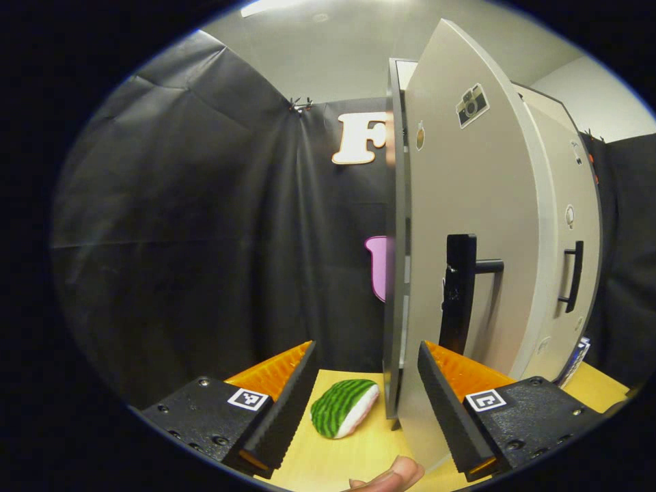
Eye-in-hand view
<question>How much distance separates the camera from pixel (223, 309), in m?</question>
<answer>0.502 metres</answer>
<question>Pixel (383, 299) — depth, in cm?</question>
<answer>76.1 centimetres</answer>
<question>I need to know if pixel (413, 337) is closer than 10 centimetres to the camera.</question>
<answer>no</answer>
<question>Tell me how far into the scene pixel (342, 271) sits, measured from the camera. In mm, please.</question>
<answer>828 millimetres</answer>
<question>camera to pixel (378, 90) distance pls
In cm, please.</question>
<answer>79.1 centimetres</answer>
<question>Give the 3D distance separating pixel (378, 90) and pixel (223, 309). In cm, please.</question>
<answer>118.7 centimetres</answer>
